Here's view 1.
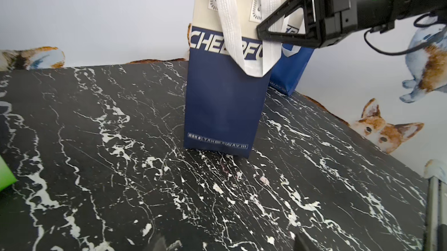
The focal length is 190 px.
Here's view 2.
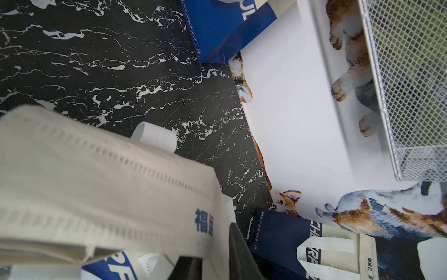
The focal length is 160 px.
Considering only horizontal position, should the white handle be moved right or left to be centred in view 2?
left
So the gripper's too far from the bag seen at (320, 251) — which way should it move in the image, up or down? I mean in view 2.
down
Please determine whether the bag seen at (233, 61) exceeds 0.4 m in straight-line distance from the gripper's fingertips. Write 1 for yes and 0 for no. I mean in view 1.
0
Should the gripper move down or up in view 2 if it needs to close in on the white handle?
down
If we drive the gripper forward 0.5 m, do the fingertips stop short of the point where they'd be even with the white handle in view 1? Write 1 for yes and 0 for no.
0
